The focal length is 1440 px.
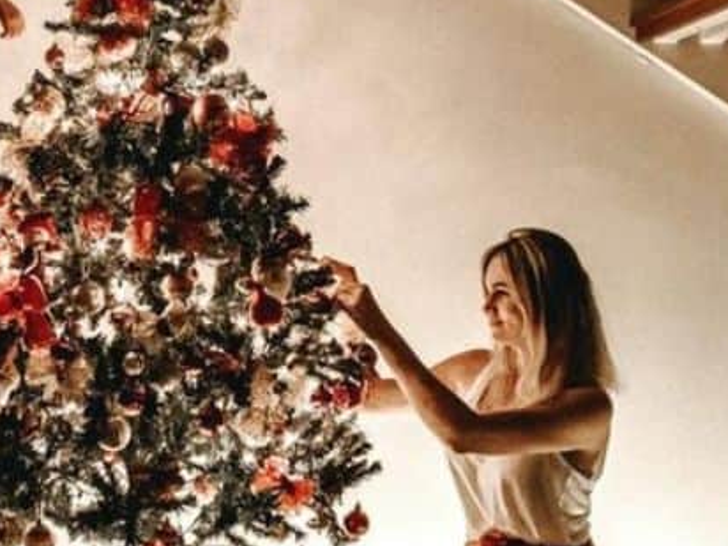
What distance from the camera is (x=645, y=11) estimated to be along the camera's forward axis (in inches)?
134

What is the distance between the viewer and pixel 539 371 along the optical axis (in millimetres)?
2770

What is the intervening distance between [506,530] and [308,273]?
67cm

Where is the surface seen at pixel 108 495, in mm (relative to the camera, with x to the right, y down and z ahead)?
(-455, 398, 2530)

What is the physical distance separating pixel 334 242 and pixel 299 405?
2.82 ft

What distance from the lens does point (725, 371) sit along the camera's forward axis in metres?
3.59

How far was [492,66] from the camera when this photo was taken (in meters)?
3.44

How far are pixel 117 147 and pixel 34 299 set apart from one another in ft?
1.00

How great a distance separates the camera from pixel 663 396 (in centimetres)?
355

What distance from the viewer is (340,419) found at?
2.64 meters

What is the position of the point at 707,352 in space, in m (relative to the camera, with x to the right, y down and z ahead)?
(0.79, 0.19, 3.58)

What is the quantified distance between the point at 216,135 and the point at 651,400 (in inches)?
59.0

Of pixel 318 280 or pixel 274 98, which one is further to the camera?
pixel 274 98

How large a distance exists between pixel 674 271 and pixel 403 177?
68 centimetres

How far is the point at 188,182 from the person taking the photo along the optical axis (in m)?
2.45

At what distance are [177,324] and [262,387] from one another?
7.2 inches

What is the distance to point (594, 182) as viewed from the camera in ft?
11.5

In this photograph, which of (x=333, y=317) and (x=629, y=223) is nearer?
(x=333, y=317)

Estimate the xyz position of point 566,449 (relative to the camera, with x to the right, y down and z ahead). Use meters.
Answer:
(0.36, 0.32, 2.73)

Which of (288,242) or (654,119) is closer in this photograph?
(288,242)

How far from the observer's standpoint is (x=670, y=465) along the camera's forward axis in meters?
3.56
